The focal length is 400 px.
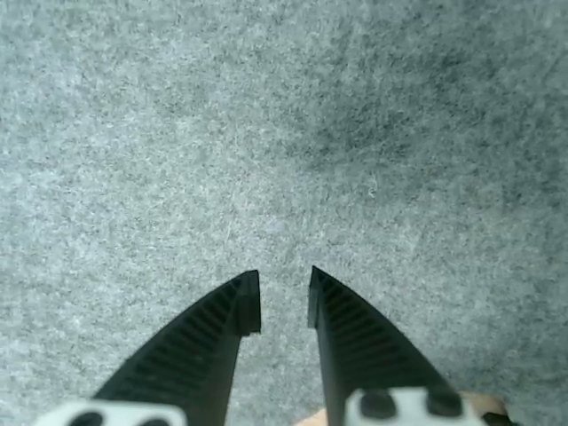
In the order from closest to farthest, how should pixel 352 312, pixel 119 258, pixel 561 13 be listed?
pixel 352 312, pixel 561 13, pixel 119 258

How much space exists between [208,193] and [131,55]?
0.209 feet

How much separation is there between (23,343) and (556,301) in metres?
0.265

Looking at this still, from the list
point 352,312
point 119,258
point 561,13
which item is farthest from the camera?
point 119,258

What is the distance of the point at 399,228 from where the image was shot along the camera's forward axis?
181mm

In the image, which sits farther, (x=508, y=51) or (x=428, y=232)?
(x=428, y=232)

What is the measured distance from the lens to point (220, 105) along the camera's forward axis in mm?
168

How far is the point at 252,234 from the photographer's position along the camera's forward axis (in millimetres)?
184

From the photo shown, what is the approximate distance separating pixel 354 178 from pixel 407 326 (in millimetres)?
78

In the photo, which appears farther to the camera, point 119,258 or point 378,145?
point 119,258

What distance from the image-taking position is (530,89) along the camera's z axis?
16.1 centimetres

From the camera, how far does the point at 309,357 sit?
203 mm

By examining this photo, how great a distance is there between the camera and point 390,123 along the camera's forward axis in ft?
0.549

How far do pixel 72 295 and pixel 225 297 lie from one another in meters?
0.119

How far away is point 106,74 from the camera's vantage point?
166 mm

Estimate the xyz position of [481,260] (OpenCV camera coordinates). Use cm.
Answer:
(9.1, 2.1, 18.3)

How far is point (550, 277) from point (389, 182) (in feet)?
0.289

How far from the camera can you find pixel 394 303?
0.191 m

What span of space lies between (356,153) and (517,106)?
67 mm

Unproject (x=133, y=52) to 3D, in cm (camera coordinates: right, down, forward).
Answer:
(-6.0, -6.5, 16.3)

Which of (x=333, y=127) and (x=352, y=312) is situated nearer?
(x=352, y=312)

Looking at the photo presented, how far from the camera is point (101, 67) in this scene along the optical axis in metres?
0.165

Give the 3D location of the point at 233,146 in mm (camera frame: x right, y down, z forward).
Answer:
(-21, -29, 173)
